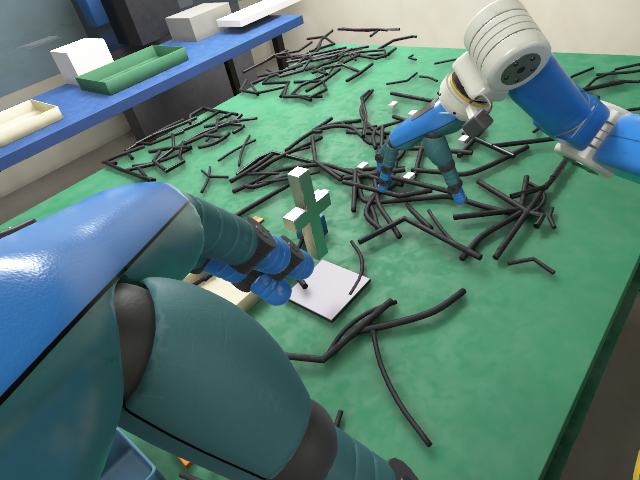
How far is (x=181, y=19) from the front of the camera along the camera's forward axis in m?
2.81

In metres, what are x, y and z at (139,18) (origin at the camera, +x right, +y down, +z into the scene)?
(-1.105, -1.356, 2.840)

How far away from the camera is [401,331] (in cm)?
77.0

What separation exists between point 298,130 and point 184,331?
143.9 cm

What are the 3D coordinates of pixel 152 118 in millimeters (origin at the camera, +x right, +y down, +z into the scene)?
(-1254, -909, 3471)

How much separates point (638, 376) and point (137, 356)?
171.7 centimetres

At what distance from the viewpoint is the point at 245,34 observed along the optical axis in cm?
276.2

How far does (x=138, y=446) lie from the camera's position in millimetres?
693

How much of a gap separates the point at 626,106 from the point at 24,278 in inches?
57.47

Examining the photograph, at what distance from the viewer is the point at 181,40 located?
292.9 centimetres

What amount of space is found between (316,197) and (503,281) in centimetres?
36.1

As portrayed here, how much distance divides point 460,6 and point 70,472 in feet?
12.59

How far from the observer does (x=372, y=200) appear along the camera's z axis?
106.0 centimetres

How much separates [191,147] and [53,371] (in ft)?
4.95

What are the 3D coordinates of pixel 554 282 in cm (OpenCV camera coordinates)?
(40.0, 7.2, 79.0)

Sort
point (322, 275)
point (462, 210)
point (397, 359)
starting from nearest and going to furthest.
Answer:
point (397, 359) → point (322, 275) → point (462, 210)

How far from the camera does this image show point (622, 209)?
0.90 metres

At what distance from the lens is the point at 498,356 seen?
0.70 metres

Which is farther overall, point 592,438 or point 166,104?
point 166,104

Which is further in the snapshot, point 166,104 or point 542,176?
point 166,104

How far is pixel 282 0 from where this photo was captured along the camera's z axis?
295.3 cm

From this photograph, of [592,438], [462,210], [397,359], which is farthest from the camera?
[592,438]
